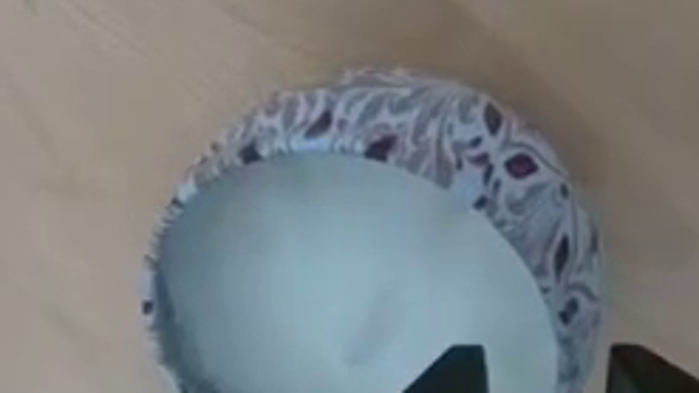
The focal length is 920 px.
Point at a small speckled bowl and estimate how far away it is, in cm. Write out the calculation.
Pixel: (406, 120)
Edge pixels: (146, 274), (598, 286)
Apparent size = √((598 − 146)² + (286 − 274)²) = 452 px
Physical size ≈ 5.9 cm
Depth = focal length × physical size / apparent size = 920 × 5.9 / 452 = 12.0 cm
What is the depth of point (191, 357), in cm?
12.7
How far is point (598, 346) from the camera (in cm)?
15.0
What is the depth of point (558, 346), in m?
0.114
